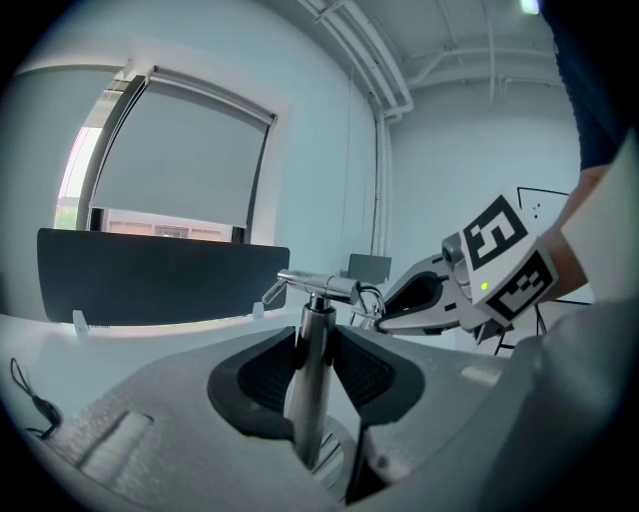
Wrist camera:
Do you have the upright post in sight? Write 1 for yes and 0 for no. 1
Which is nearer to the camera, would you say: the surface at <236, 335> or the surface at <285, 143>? the surface at <236, 335>
